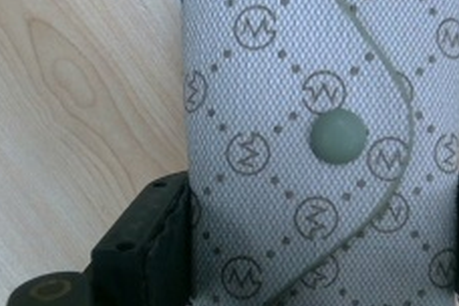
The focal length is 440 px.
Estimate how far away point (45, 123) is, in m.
0.20
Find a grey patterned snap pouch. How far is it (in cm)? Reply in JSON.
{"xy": [327, 11], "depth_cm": 7.6}
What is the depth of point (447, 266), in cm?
8.2
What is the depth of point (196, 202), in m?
0.08
